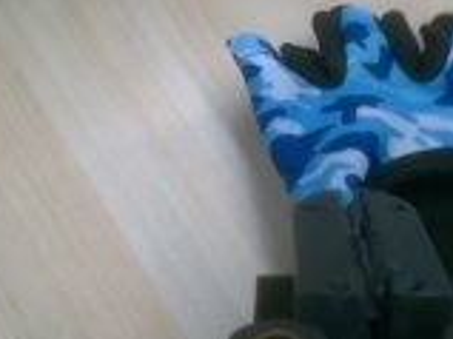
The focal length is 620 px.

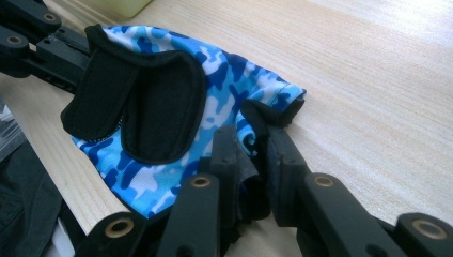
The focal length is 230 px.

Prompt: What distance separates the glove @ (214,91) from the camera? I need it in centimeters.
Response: approximately 10.7 cm

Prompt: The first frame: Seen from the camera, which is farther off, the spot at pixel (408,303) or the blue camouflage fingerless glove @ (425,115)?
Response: the blue camouflage fingerless glove @ (425,115)

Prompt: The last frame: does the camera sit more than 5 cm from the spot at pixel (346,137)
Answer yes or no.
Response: yes

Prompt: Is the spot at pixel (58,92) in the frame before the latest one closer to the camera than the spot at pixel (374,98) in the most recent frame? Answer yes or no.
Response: no

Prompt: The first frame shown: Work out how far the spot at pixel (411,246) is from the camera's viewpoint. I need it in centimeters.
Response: approximately 8.3 cm

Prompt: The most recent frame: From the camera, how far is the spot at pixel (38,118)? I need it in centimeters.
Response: approximately 16.7 cm

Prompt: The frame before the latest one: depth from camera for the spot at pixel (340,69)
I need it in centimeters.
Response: approximately 14.5 cm

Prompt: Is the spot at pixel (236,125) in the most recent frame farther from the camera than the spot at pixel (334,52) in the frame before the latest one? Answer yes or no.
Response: no

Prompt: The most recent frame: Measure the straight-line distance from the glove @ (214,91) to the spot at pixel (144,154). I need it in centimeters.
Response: approximately 4.5 cm

